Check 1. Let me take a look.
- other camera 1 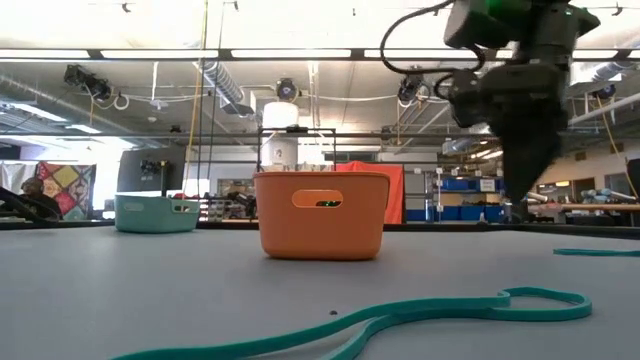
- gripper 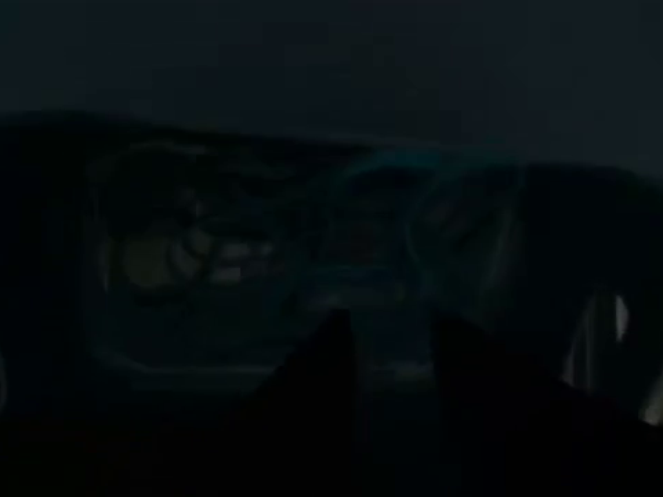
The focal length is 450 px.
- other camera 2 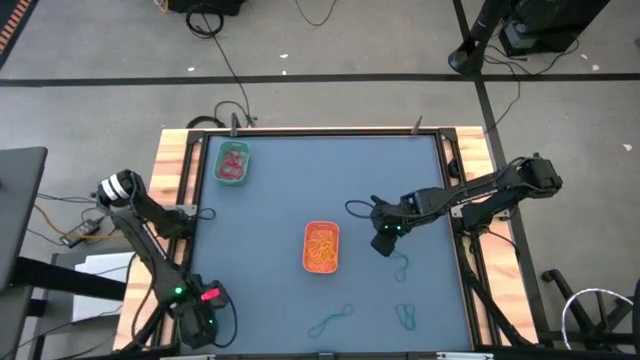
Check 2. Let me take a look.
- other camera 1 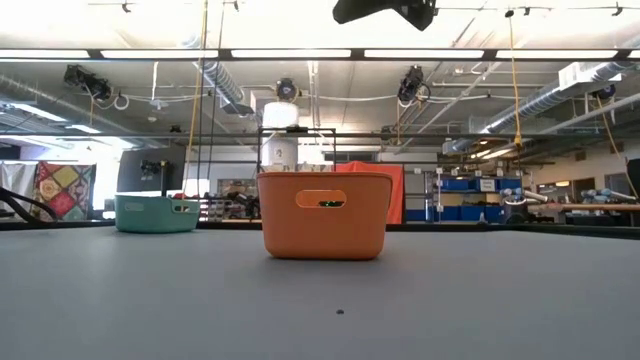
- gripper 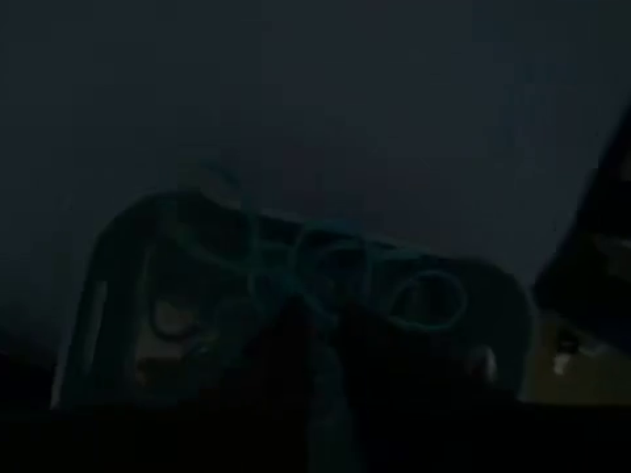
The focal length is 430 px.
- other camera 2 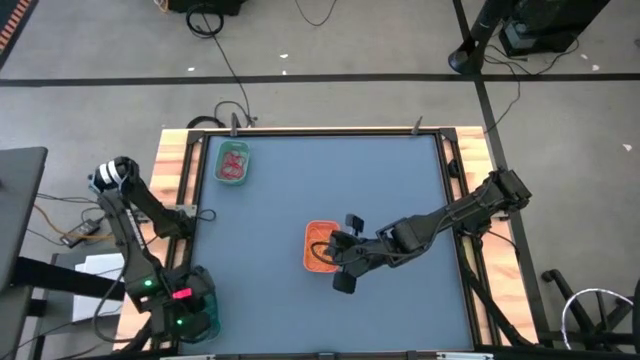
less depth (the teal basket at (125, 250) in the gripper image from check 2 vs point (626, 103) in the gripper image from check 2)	teal basket at (125, 250) in the gripper image from check 2
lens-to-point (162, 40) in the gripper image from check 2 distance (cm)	15.6
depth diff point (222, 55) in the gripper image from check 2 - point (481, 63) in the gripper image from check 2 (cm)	-3.2
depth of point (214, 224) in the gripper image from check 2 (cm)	16.8
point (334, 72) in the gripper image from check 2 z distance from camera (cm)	17.7
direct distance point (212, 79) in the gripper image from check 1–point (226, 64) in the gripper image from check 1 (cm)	0.5
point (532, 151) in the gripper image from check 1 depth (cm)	13.2
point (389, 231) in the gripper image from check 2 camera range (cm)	19.5
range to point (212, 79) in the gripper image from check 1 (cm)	10.9
